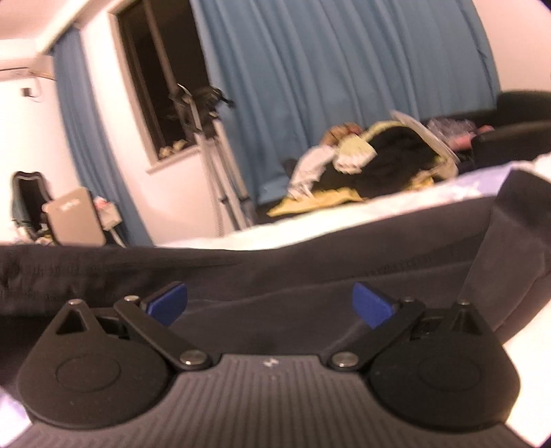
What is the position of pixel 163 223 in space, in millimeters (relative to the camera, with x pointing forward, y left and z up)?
(1741, 780, 3)

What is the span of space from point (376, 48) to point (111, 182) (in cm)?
190.0

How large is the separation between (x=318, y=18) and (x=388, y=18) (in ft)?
1.26

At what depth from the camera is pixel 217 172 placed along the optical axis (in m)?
1.27

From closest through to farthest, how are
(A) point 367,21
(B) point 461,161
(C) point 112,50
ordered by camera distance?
(B) point 461,161 < (A) point 367,21 < (C) point 112,50

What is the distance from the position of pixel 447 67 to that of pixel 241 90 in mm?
1190

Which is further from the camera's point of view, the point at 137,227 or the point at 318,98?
the point at 137,227

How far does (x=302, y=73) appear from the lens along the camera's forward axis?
1.18 metres

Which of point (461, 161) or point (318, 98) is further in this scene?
point (318, 98)

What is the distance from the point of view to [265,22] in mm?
1081

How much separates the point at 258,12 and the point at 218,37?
0.26 m

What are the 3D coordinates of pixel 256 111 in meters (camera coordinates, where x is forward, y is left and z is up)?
(1.278, 0.081, 0.596)

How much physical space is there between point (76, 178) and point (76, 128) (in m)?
0.40

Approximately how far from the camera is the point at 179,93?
1012 mm

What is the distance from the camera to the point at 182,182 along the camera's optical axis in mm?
1600

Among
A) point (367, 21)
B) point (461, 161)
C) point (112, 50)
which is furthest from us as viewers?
point (112, 50)

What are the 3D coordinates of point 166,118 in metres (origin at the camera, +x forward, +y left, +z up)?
(1.575, 0.728, 0.733)

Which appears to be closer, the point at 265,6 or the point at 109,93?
the point at 265,6

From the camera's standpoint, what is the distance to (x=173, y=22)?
124.4 cm

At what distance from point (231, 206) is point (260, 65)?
2.575 ft

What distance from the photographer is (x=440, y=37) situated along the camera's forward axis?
35.73 inches

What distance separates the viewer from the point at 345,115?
1238mm

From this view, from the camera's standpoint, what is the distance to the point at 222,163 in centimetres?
124.6
